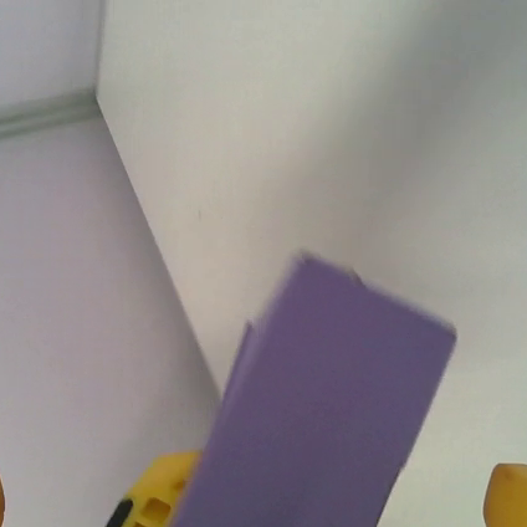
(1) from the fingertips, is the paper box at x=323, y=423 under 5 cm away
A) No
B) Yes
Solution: B
